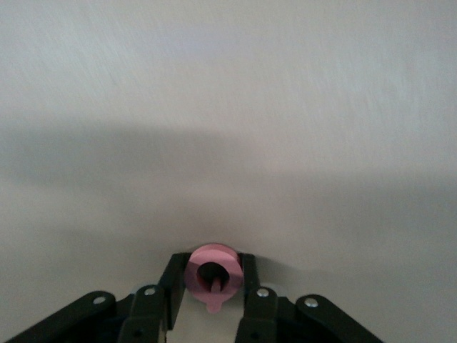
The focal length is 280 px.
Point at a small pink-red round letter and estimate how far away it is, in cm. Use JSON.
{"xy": [214, 254], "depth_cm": 14.5}
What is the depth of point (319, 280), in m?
0.157
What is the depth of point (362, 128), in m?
0.141
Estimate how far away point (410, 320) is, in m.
0.160
